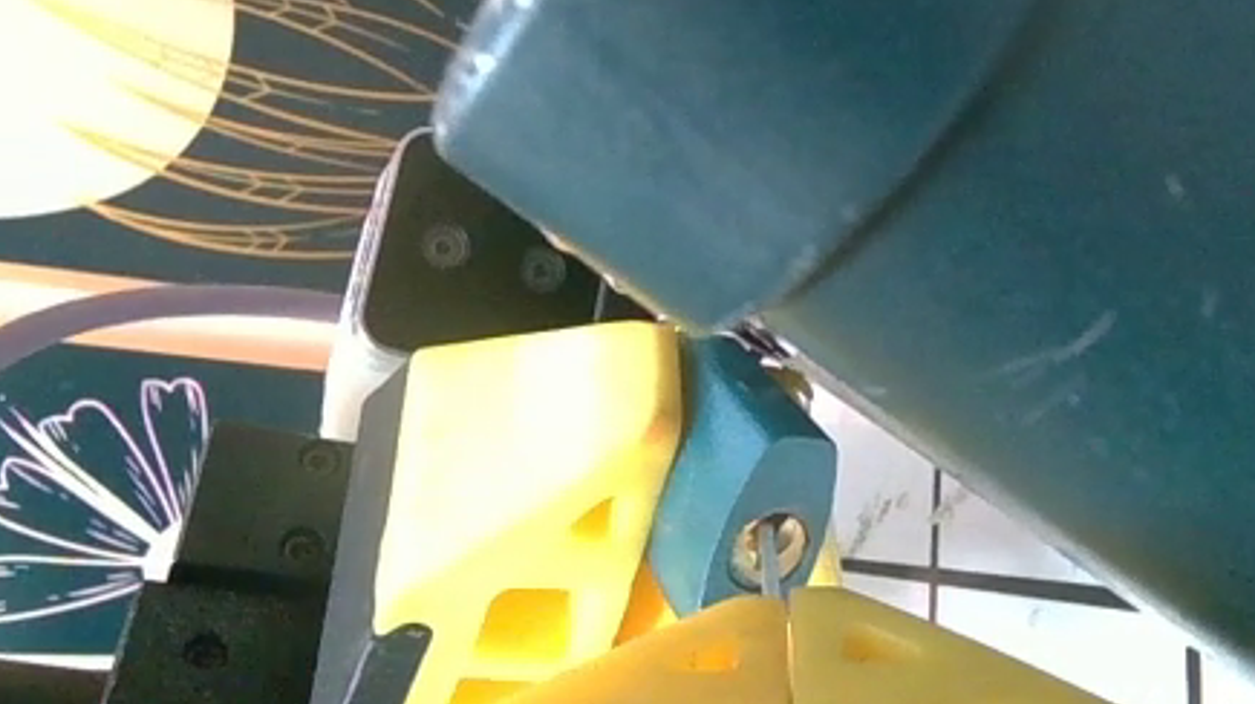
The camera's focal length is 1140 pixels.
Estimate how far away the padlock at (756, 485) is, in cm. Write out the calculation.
Physical size ≈ 1.6 cm
Opposite edges: (673, 470), (832, 499)
Apparent size = √((832 − 673)² + (499 − 470)²) = 162 px
Depth = focal length × physical size / apparent size = 1140 × 1.6 / 162 = 11.3 cm
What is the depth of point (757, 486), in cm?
10.9
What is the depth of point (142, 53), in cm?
71.8
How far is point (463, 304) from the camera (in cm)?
19.9
